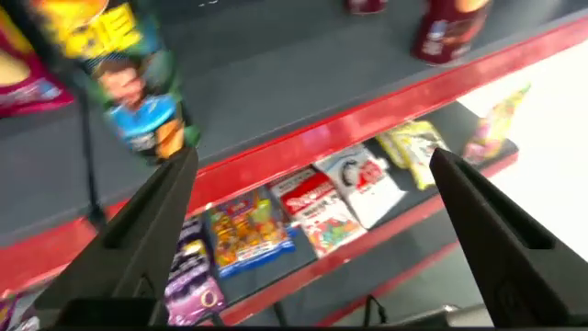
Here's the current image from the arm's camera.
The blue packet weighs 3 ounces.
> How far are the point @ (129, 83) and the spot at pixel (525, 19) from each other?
47.1 centimetres.
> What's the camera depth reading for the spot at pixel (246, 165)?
28.9 centimetres.
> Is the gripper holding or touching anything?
No, its fingers are open and nothing appears to be held between them.
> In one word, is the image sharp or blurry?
Blurry
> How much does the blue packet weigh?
The blue packet weighs 3 ounces.
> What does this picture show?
A black two-fingered gripper is in front of dark shelves with red edges, which hold colourful snack packets and dark red cans.
